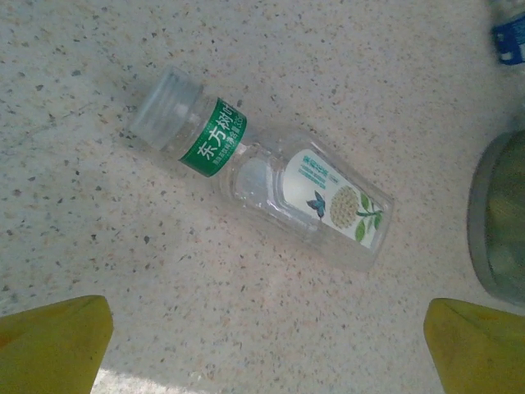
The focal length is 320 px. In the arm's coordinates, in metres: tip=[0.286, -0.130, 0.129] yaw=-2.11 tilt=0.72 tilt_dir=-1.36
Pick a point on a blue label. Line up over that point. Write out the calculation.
Blue label: pixel (509, 37)
Where the gripper would land: (164, 252)
Gap right in the image ≈ 0.365 m
Gap up in the image ≈ 0.209 m
Image right, in the arm's axes = (cos(yaw), sin(yaw)) = (cos(-2.11), sin(-2.11)) = (-0.513, -0.858)
Image up, in the arm's axes = (-sin(yaw), cos(yaw)) = (0.858, -0.513)
Move = gap right * image right + gap up * image up = 0.365 * (-0.513, -0.858) + 0.209 * (0.858, -0.513) = (-0.008, -0.420) m
New position = tip + move = (0.286, -0.130) + (-0.008, -0.420) = (0.278, -0.550) m
Length of the move = sqrt((-0.008)^2 + (-0.420)^2) = 0.420 m
Lined up before the move (within 0.02 m)? 0.420 >= 0.02, so no
